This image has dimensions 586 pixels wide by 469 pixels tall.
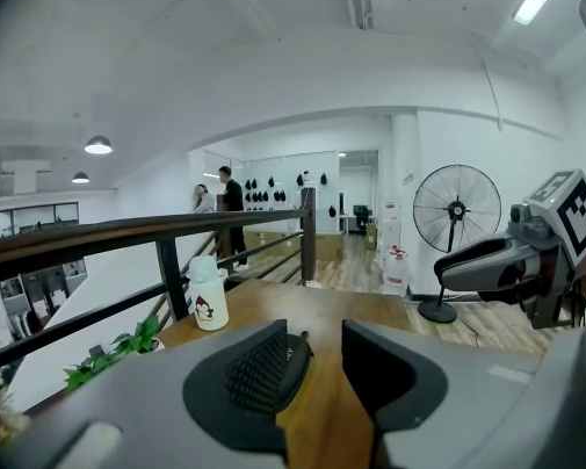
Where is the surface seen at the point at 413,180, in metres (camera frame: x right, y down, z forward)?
(1.426, -0.664, 1.755)

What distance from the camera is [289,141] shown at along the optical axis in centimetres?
369.2

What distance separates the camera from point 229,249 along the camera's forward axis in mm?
2622

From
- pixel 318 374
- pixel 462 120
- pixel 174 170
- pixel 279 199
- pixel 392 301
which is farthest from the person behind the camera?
pixel 279 199

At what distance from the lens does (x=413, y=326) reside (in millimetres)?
1221

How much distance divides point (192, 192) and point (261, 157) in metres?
1.828

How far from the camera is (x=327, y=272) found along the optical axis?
2.800 metres

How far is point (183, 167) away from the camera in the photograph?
2955 millimetres

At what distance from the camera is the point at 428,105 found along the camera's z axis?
1.250 metres

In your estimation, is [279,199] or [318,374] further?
[279,199]

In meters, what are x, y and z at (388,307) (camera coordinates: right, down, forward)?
(0.280, 0.219, 0.450)

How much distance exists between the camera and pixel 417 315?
137.3 cm

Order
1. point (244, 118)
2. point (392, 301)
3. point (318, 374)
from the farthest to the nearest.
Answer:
point (244, 118) > point (392, 301) > point (318, 374)

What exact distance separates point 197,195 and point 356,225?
151.96 inches

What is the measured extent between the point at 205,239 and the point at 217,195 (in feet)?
2.153

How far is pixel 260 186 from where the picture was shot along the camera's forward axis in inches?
167.69

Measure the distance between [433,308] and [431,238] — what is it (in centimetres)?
75.2

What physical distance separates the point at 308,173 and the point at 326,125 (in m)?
1.110

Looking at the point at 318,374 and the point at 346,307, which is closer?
the point at 318,374

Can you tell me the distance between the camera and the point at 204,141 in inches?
96.28

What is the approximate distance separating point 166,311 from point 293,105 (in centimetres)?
277.3

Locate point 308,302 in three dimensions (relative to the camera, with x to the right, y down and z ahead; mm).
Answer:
(45, 215, 529)

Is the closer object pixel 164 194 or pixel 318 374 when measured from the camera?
pixel 318 374
